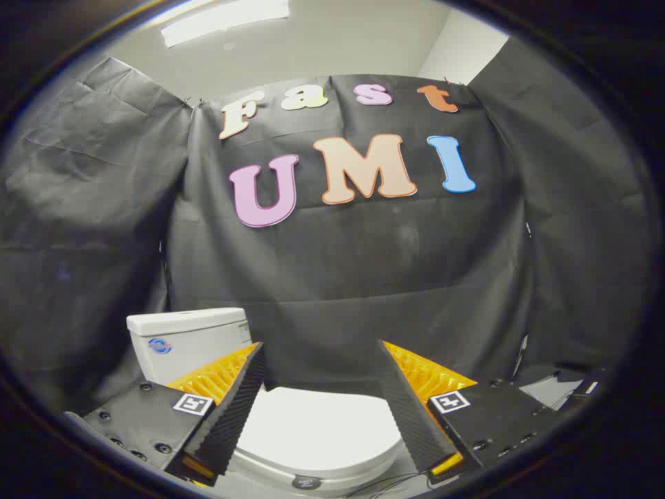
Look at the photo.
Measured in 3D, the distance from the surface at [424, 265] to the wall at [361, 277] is 8.9 in.
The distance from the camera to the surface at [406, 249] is 29.5 in.
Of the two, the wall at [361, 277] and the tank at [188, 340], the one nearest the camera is the tank.
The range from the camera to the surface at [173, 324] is 15.0 in.
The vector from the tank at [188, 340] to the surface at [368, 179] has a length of 30.9 in.
